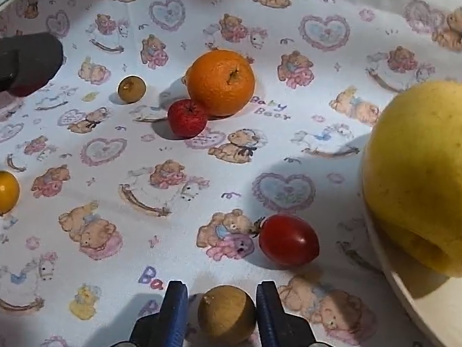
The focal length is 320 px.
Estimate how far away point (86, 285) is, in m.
0.146
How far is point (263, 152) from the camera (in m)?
0.203
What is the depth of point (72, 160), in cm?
21.3
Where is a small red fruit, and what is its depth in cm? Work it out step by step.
Position in the image: (187, 117)
Edge pixels: (172, 132), (200, 104)
Apparent size = sqrt((200 - 172)**2 + (132 - 104)**2) = 40 px
Actual size ~ 2.7 cm
Distance = focal length * actual size / apparent size = 320 * 2.7 / 40 = 21.6 cm
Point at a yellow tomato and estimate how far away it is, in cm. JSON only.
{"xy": [0, 192], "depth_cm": 16.9}
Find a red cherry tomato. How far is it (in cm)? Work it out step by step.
Position in the image: (289, 240)
Edge pixels: (259, 247), (316, 234)
Apparent size = sqrt((316 - 259)**2 + (247 - 234)**2) = 58 px
Actual size ~ 2.6 cm
Distance = focal length * actual size / apparent size = 320 * 2.6 / 58 = 14.3 cm
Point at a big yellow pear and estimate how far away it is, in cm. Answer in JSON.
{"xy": [454, 176], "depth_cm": 7.8}
